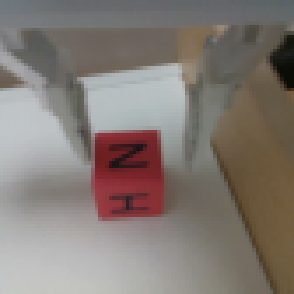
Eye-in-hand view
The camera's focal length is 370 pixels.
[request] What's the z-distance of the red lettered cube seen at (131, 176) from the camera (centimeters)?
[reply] It's about 17.9 cm away.
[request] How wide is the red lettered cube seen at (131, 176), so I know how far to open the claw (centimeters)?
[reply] It's about 3.2 cm across.
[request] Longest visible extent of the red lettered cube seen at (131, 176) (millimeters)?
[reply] Approximately 45 mm.
